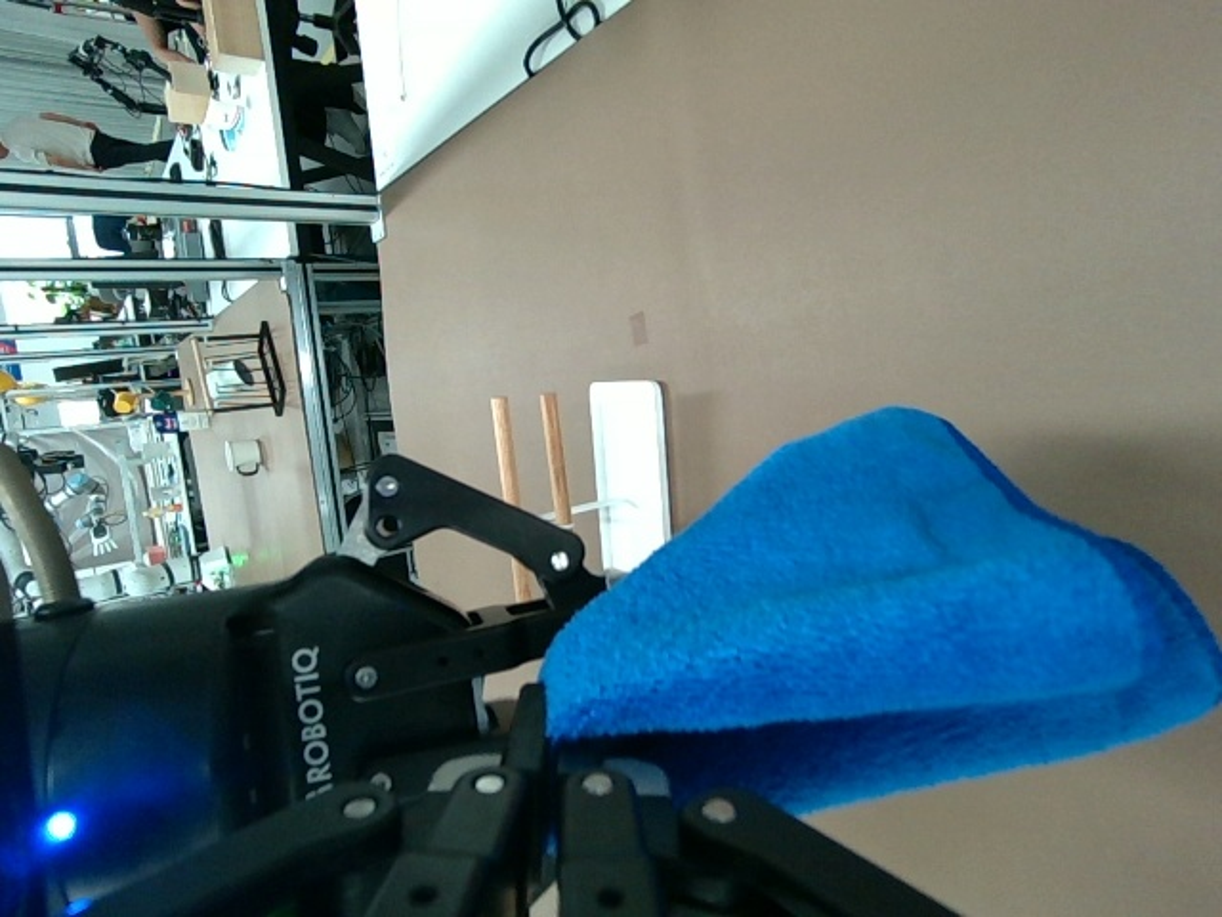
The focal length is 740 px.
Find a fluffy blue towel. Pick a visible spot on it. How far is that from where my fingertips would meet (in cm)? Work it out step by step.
Where the fingertips would meet: at (567, 730), depth: about 16.4 cm
Fluffy blue towel: at (875, 621), depth: about 16.0 cm
Ahead = object depth - fingertip depth = 16.0 - 16.4 = -0.4 cm
Right of the fingertips: about 6.7 cm
Down from the fingertips: about -2.5 cm
Distance = sqrt(ahead^2 + right^2 + down^2) = sqrt((-0.4)^2 + 6.7^2 + (-2.5)^2) = 7.2 cm
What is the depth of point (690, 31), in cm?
58.9
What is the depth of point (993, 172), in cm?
41.8
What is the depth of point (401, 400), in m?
1.219
